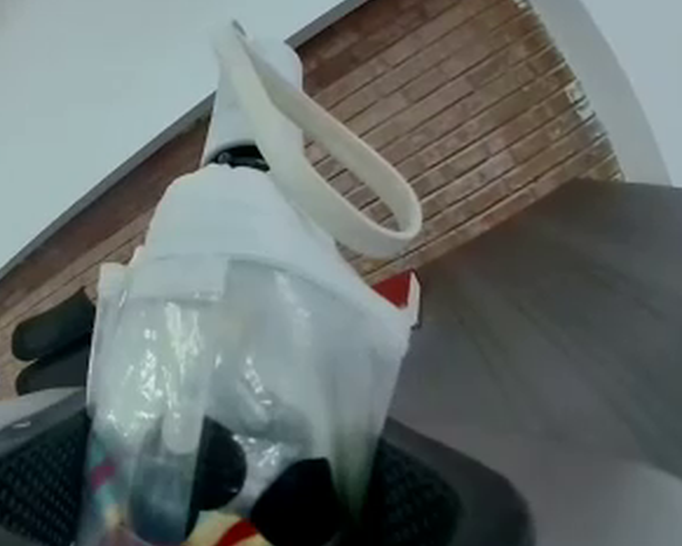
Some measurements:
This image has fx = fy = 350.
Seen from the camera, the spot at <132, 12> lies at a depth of 75.0 cm.
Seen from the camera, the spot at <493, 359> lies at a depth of 48.3 cm.
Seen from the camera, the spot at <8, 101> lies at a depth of 80.6 cm.
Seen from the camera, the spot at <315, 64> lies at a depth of 93.5 cm.
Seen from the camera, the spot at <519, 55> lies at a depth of 92.4 cm.
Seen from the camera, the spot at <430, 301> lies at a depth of 74.7 cm.
